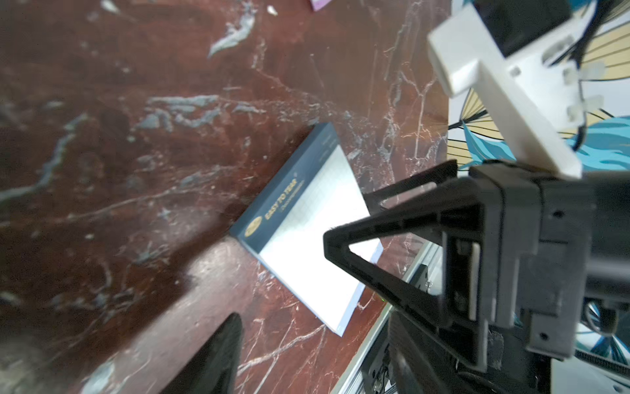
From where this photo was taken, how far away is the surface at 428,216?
Around 3.5 in
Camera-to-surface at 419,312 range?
Around 3.8 in
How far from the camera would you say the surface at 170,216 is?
Around 3.9 in
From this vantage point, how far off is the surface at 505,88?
Around 3.8 in
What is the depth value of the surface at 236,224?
Around 4.7 in
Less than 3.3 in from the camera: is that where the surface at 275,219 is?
No
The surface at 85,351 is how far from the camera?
Around 3.3 in
